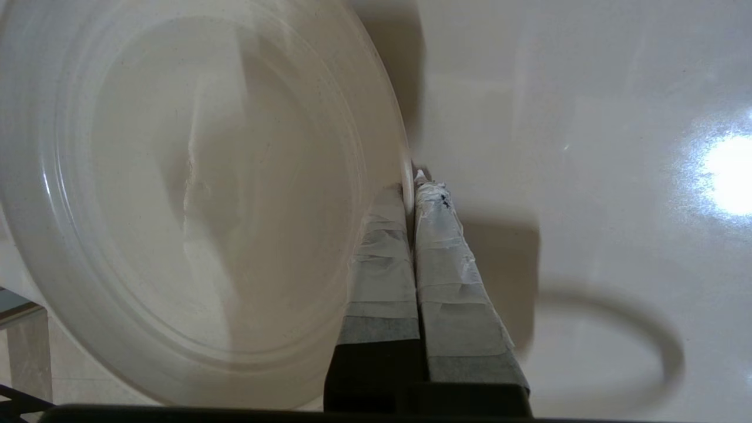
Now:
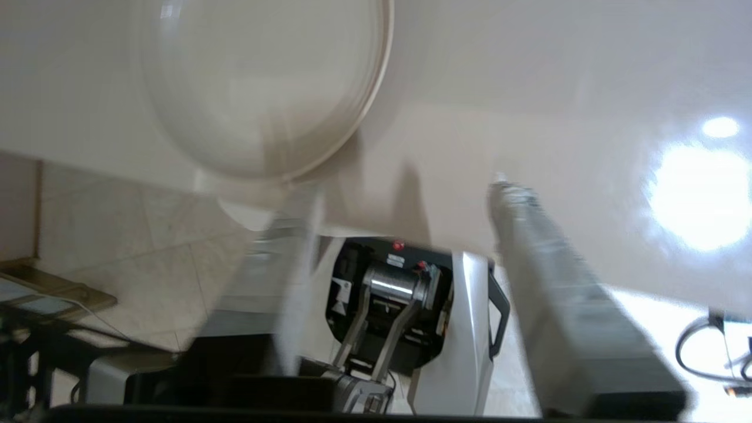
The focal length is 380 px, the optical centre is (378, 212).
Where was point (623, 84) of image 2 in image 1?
out of view
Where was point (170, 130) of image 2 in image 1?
[76, 270]
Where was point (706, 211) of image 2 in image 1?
out of view
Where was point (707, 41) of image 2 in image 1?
out of view
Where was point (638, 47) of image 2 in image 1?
out of view
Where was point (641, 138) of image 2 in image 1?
out of view
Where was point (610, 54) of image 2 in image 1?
out of view
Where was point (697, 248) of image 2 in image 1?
out of view
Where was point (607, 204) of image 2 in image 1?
out of view
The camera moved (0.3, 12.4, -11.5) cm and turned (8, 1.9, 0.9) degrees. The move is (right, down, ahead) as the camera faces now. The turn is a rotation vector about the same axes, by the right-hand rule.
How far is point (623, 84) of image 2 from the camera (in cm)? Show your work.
In image 1: out of view, so can't triangulate
Depth: about 20.4 cm
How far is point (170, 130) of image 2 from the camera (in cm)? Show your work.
In image 1: (76, 270)
Lens distortion: small
Corrected for the turn = (76, 270) rotated by (-8, -1.9, -0.9) degrees = (46, 334)
Shift in y = 334 - 130 = 204 px
Pixels from centre = 334 - 212 = 122 px
Depth = (focal length * move down - pixels from centre * move ahead) / shift = (380 * 12.4 - 122 * (-11.5)) / 204 = (4712 - (-1403)) / 204 = 6115 / 204 = 30.0 cm
